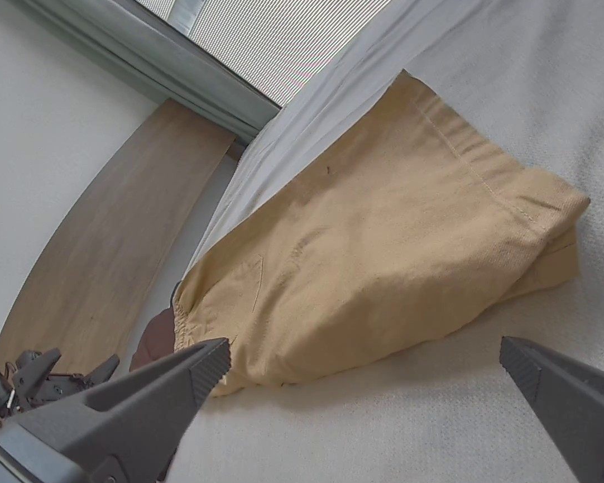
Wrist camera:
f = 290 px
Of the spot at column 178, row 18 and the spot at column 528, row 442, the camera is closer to the spot at column 528, row 442.
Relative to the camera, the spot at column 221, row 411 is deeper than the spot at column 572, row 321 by 0.245 metres.
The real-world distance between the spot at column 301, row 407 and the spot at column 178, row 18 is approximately 1.503 metres.
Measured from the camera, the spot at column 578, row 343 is 0.076 metres away.
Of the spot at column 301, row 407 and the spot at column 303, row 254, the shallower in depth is the spot at column 301, row 407.
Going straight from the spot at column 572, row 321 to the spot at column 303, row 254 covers 0.199 metres.
